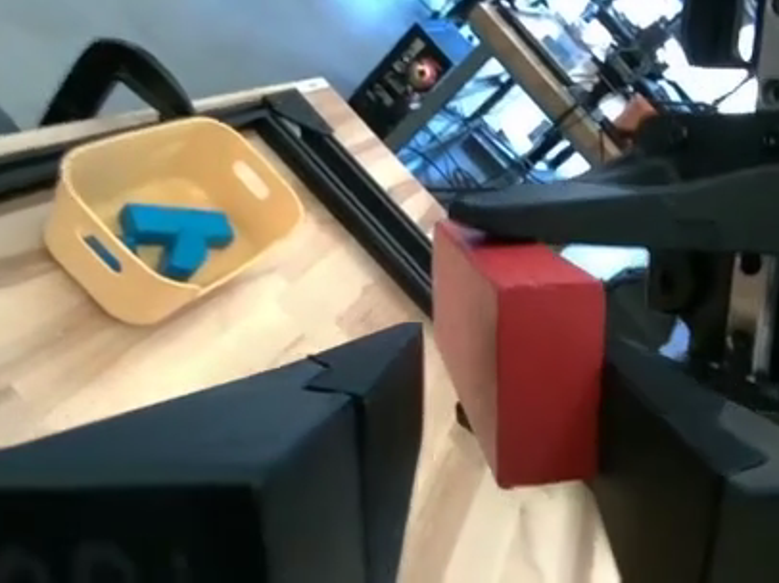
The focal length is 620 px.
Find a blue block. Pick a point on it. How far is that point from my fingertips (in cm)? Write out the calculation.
Where the fingertips would meet: pixel (497, 352), depth ≈ 11.0 cm
Blue block: pixel (154, 221), depth ≈ 40.0 cm
Forward = object depth − fingertip depth = 40.0 − 11.0 = 29.0 cm
Right of the fingertips ≈ -19.4 cm
Down from the fingertips ≈ -3.4 cm
Straight-line distance = √(forward² + right² + down²) = √(29.0² + (-19.4)² + (-3.4)²) = 35.1 cm
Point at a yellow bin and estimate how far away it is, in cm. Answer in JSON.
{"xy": [185, 162], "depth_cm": 44.9}
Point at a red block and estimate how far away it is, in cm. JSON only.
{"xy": [517, 298], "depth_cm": 8.4}
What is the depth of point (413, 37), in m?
2.53
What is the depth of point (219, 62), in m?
2.18
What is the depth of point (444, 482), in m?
0.47
